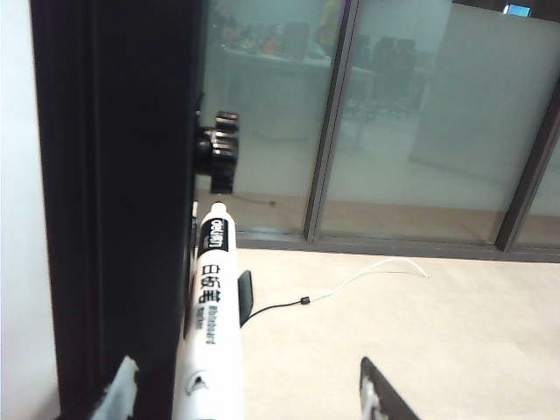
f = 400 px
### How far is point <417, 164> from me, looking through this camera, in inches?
74.9

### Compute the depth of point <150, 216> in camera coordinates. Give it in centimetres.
9.4

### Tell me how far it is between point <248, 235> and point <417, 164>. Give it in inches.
34.6

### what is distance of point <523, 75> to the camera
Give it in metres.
1.780

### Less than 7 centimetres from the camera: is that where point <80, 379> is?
No.

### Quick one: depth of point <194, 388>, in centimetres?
8.9

